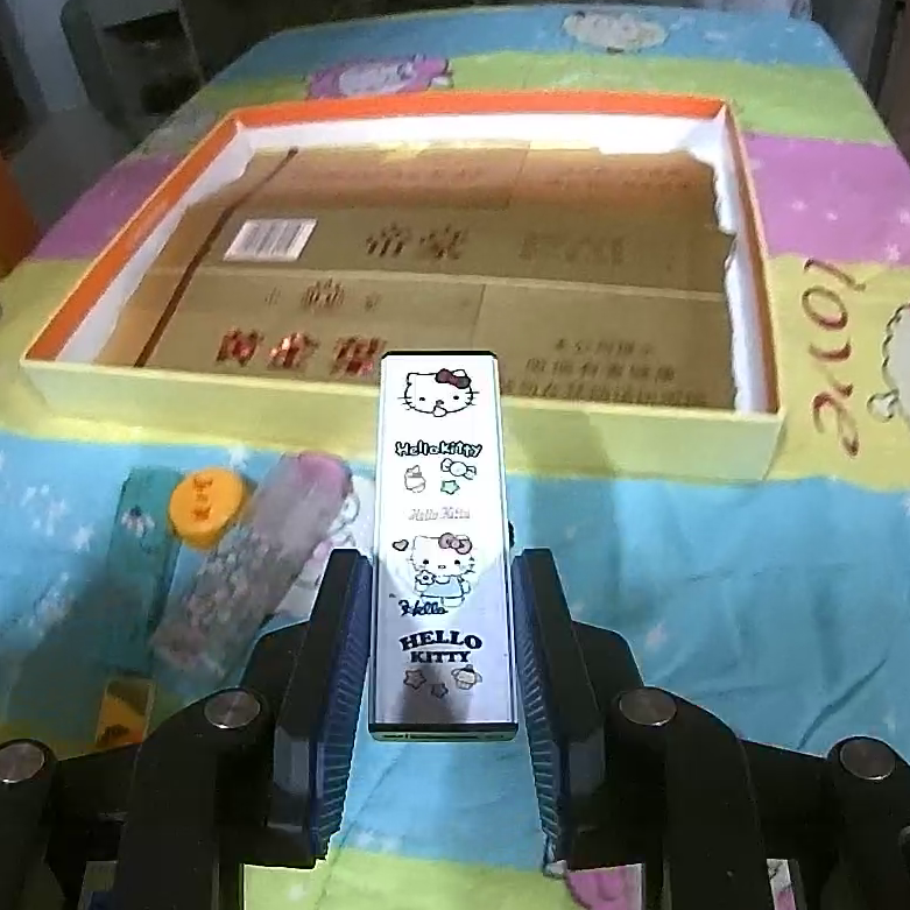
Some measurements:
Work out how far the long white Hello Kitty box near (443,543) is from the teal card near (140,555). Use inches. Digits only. 5.9
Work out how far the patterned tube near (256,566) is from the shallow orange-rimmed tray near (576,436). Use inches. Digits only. 4.2
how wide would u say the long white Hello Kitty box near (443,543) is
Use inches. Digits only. 1.0
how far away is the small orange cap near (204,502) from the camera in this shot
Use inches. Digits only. 9.4
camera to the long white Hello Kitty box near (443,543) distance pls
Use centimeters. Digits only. 12.8
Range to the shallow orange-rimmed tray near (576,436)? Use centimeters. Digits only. 22.3
